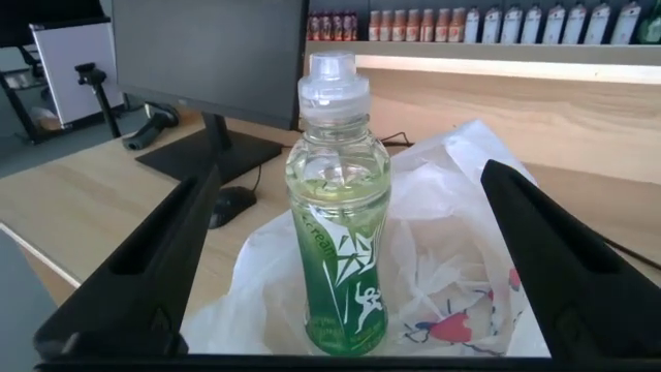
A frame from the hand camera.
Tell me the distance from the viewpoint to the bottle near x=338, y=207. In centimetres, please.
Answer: 18.3
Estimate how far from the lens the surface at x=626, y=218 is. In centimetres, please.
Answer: 40.3
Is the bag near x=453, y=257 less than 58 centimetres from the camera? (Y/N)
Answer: Y
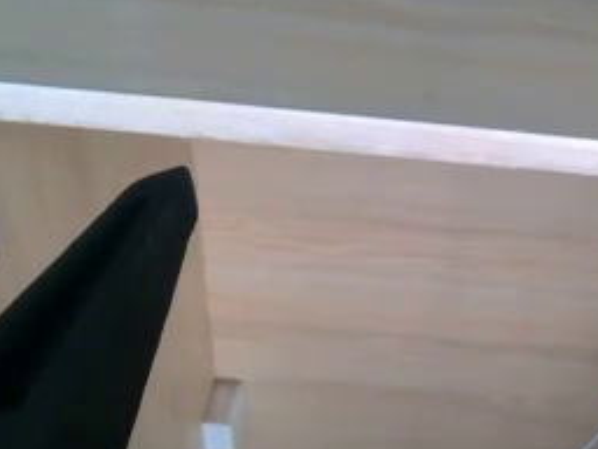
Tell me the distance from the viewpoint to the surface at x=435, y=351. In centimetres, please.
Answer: 100.9
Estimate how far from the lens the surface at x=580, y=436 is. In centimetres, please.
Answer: 106.4
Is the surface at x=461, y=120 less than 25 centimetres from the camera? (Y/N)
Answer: N
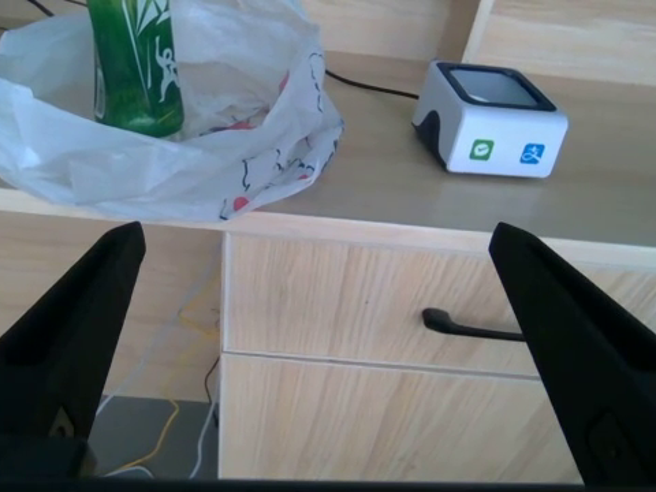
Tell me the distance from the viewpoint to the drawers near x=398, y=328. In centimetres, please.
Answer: 39.3
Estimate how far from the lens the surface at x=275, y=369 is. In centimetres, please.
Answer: 41.0
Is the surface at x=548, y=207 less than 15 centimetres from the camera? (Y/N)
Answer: N
